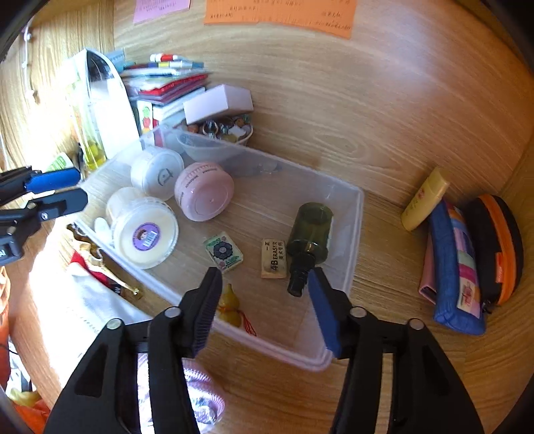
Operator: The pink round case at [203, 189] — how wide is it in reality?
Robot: 0.056 meters
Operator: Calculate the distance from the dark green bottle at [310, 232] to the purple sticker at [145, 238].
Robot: 0.151 meters
